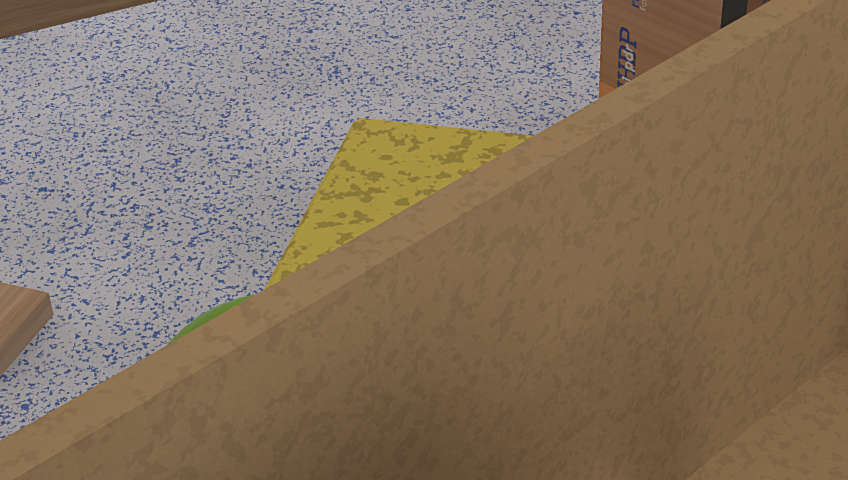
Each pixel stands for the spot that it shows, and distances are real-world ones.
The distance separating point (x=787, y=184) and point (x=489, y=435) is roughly 4 in.
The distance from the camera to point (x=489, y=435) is 12 in.
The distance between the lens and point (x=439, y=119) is 20 in.
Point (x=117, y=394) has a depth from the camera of 9 in.
